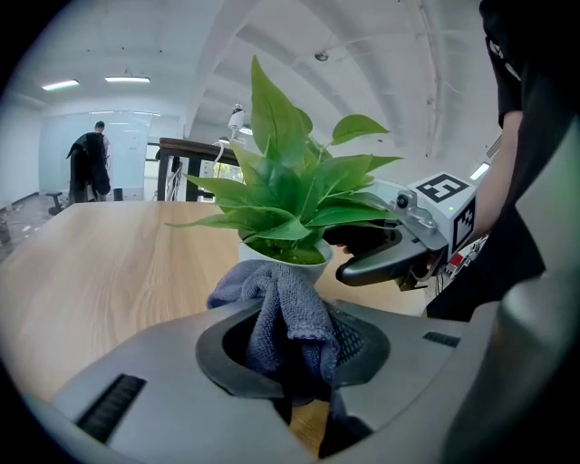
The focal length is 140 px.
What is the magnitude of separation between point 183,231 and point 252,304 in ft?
1.018

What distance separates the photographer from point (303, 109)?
3239mm

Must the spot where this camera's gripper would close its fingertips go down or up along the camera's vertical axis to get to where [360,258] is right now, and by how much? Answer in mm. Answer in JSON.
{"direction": "up", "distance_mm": 26}

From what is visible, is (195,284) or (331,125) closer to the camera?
(195,284)

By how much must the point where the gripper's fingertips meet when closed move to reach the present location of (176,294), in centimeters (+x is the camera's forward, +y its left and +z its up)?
(3.1, 15.6, -2.9)

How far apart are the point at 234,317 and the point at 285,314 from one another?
0.032 metres

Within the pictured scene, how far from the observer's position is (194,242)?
26.1 cm

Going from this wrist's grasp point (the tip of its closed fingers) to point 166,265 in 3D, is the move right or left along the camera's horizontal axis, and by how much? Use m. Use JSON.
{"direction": "left", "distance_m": 0.208}

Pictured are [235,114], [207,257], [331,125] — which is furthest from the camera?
[331,125]

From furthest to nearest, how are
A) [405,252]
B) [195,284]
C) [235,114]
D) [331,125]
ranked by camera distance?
[331,125] → [235,114] → [195,284] → [405,252]

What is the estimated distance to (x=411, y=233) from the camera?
13.6 centimetres

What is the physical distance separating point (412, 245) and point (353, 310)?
0.115 m

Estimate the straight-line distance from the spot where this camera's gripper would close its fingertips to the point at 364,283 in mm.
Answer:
71

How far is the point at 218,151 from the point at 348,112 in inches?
169.72

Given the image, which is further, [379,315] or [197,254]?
[197,254]

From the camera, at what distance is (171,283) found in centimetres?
15.2

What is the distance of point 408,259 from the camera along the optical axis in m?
0.117

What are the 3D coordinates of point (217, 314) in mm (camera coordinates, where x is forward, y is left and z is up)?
(72, 45, -52)

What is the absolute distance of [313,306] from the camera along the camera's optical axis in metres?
0.081

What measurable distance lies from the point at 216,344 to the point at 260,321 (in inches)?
1.33

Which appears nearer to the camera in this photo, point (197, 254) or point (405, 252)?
point (405, 252)

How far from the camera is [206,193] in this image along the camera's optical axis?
64.1 cm

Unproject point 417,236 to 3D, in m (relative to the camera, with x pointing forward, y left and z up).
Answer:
(0.129, -0.153, -0.006)

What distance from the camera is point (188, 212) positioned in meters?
0.406

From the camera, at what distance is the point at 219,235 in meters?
0.319

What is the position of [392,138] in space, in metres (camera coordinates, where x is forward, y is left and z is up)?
(3.153, -3.207, 2.908)

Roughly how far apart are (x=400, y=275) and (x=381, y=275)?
28 millimetres
